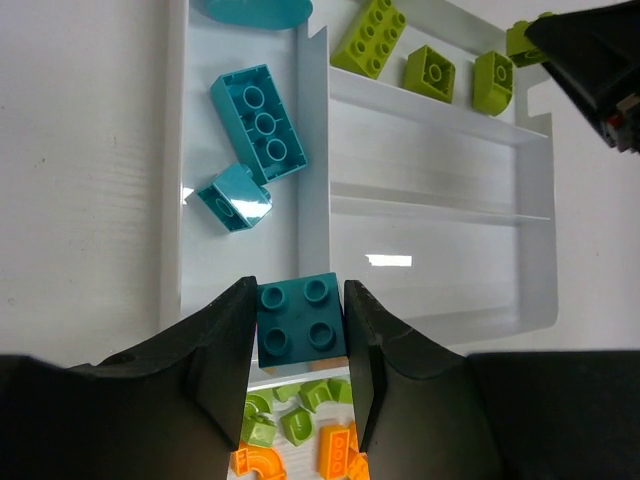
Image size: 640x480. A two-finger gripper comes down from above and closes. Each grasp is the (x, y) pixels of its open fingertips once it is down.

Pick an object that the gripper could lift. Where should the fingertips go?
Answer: [[200, 225], [258, 175]]

